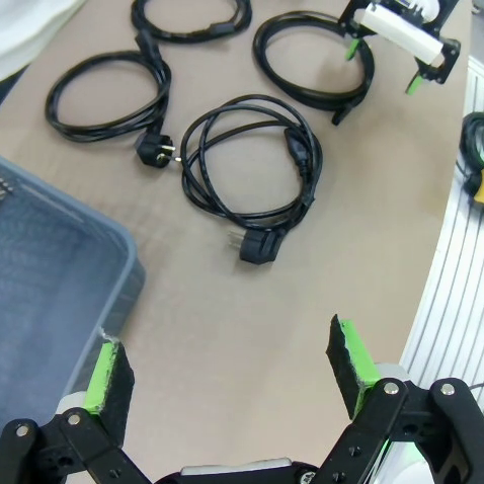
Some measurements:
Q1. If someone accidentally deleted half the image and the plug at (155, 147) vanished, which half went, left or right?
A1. left

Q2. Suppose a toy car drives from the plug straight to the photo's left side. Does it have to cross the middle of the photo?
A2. no

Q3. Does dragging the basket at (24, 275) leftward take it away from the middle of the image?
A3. yes

